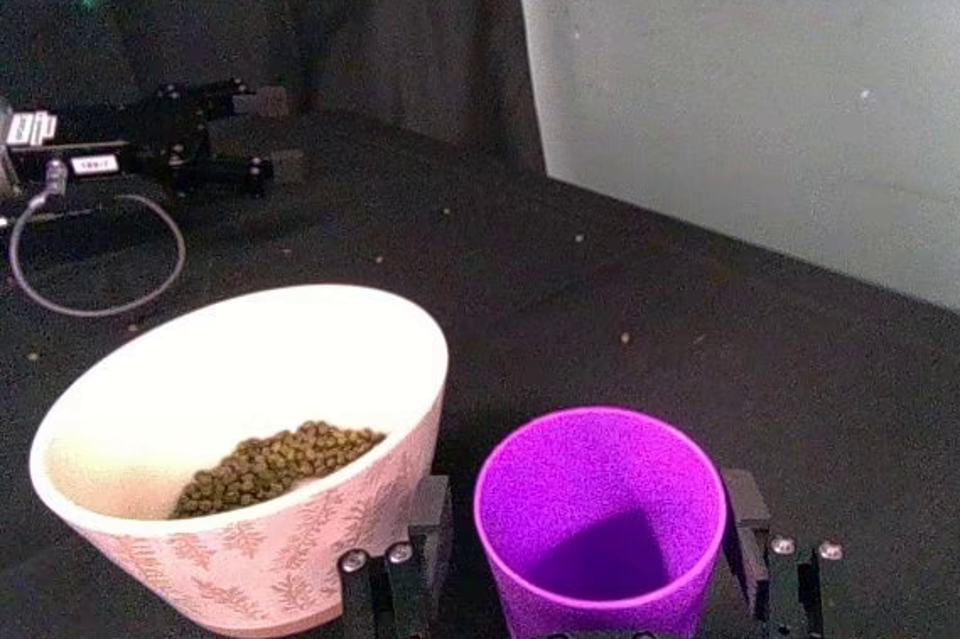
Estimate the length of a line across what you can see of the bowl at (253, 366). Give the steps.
Real span ≈ 12.8 cm
Opposite edges: (139, 579), (379, 291)
Span in the image = √((379 - 139)² + (579 - 291)²) = 375 px
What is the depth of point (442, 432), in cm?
33.4
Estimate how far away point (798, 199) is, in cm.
76.3
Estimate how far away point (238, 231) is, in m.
0.541
